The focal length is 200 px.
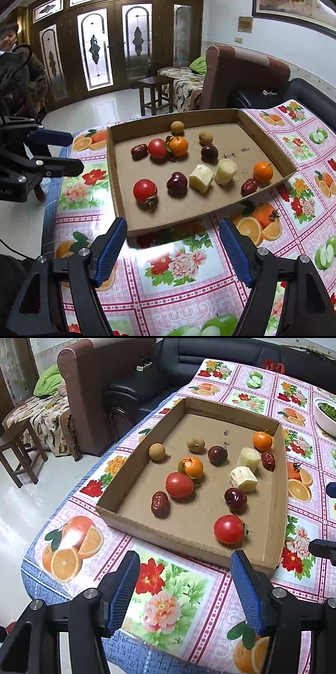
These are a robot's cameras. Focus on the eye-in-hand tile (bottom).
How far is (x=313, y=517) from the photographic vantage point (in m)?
0.233

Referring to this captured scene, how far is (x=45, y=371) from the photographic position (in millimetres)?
1650

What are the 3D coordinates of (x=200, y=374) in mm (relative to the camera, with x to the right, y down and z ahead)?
(89, -398, 497)

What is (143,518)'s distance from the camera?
0.243 metres

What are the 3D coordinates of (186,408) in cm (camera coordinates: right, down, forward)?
(3.6, -20.6, 38.1)

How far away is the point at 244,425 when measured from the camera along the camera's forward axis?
355 mm

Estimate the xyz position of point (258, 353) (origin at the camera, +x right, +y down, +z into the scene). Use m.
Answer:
(0.638, -1.131, 1.015)

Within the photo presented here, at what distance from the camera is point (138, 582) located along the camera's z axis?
0.643ft

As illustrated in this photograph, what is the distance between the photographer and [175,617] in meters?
0.172

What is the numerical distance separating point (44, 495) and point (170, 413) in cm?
143.2

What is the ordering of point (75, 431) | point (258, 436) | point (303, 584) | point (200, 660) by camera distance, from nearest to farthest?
point (200, 660)
point (303, 584)
point (258, 436)
point (75, 431)

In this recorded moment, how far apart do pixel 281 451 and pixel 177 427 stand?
196 mm

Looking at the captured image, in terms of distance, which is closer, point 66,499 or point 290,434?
point 66,499

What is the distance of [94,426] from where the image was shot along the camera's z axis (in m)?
1.312

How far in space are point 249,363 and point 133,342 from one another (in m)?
0.919

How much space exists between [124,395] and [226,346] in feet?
2.821

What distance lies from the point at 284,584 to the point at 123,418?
1412 millimetres

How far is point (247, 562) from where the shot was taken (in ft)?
0.324

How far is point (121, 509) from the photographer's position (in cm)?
25.2

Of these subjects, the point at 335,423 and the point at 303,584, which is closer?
the point at 303,584

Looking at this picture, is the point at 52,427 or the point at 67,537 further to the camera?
the point at 52,427

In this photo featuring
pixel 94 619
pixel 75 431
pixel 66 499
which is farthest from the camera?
pixel 75 431

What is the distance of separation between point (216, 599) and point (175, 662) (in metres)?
0.077
